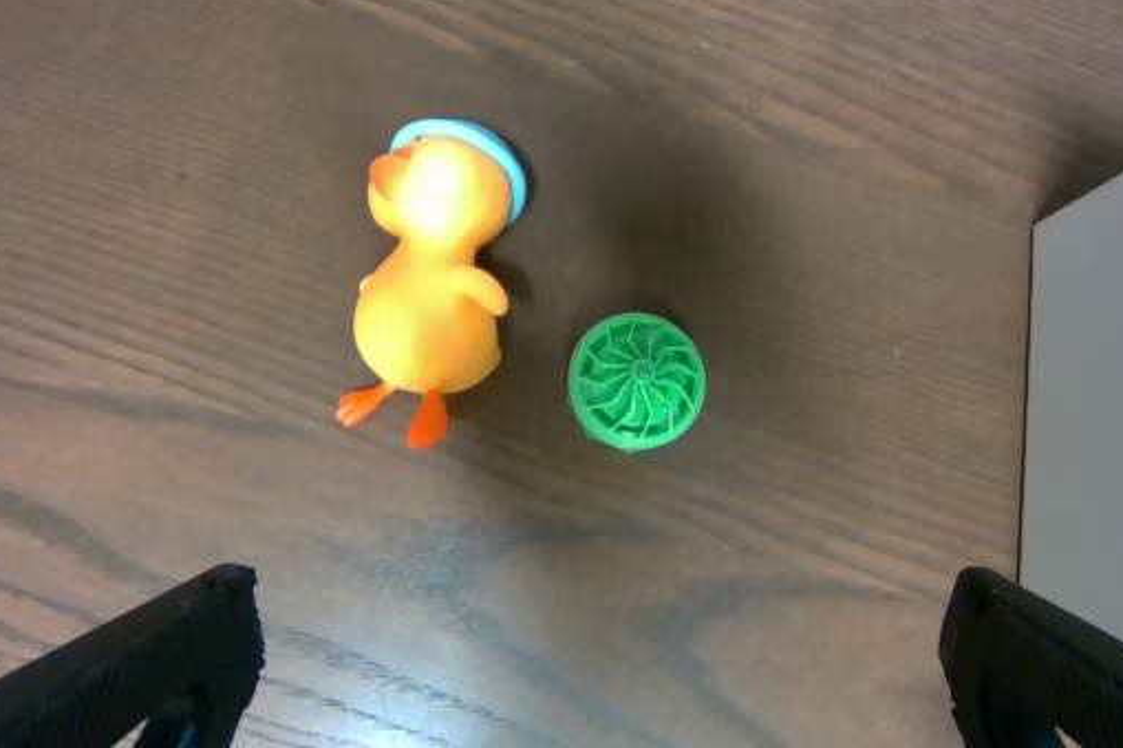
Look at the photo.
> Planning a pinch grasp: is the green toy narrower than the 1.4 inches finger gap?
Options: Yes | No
No
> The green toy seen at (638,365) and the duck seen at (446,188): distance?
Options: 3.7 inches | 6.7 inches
3.7 inches
